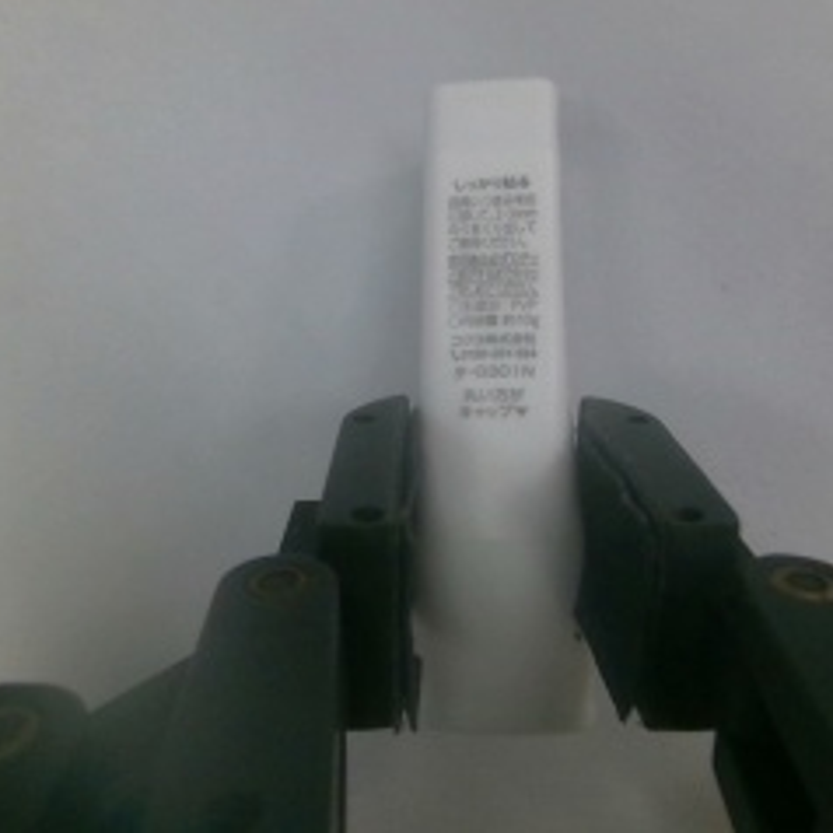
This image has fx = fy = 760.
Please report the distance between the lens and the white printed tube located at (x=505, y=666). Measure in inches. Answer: 3.3 in
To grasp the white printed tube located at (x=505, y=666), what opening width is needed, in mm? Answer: 16 mm
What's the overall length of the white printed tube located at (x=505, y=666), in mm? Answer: 75 mm
